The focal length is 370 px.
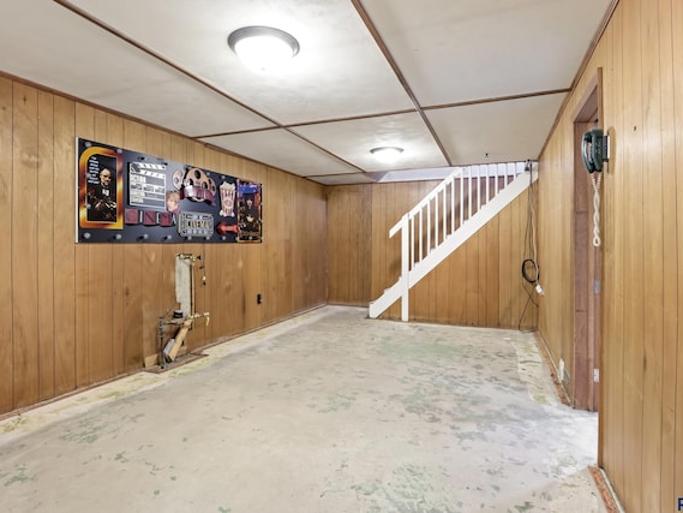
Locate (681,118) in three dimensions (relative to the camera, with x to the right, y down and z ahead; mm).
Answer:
(1019, -414, 1129)

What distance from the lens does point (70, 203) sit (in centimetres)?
287

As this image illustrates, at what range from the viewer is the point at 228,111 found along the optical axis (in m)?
3.11

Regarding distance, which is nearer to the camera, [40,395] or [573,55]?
[573,55]

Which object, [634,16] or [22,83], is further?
[22,83]

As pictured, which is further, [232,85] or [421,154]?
[421,154]

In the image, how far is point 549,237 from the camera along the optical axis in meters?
3.83

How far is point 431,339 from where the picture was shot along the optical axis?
15.3 ft

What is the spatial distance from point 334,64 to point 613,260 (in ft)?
6.13

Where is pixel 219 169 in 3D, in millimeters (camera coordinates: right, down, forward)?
(-1447, -1019, 4378)

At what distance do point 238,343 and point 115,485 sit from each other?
2.61 meters

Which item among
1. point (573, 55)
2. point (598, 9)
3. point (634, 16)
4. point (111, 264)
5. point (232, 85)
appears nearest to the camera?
point (634, 16)

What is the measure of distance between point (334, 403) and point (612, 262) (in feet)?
6.47

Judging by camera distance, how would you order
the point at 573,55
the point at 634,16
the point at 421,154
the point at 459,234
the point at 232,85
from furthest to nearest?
the point at 459,234
the point at 421,154
the point at 232,85
the point at 573,55
the point at 634,16

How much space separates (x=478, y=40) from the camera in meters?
2.06

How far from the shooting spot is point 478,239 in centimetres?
550

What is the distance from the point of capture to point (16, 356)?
2538mm

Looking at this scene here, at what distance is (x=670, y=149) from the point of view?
1.20 metres

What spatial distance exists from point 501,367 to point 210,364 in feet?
9.28

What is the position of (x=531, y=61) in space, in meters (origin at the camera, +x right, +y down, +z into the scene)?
(1.17, -1.20, 2.31)

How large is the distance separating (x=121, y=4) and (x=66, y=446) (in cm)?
238

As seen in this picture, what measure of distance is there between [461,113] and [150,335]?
3485 mm

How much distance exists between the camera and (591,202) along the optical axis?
2.57 metres
